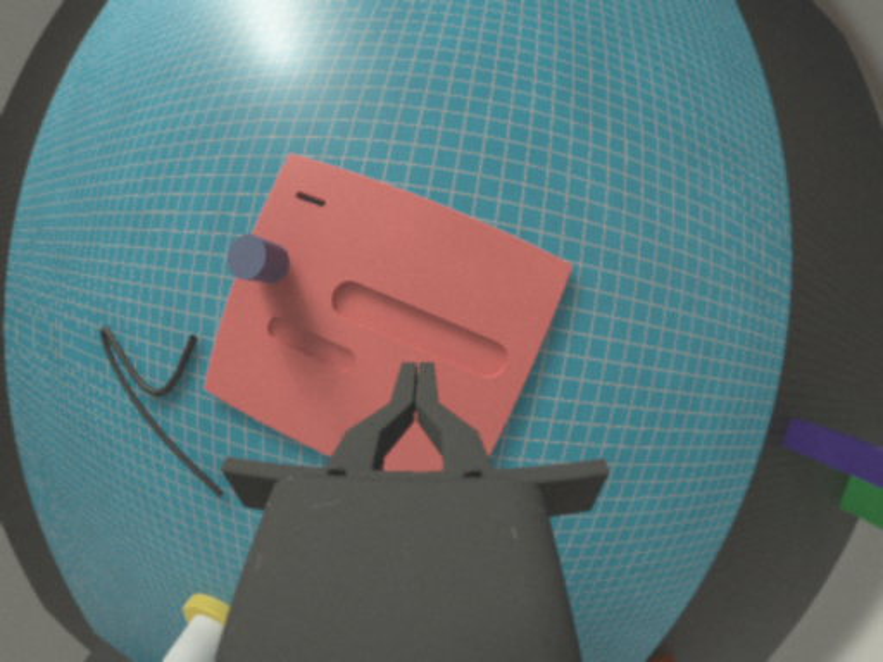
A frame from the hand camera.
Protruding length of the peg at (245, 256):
3.4 cm
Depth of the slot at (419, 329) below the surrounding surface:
0.4 cm
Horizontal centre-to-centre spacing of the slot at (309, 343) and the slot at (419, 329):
7.1 cm
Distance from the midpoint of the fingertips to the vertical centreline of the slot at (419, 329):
1.4 cm
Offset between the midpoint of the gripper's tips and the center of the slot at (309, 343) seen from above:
7.3 cm
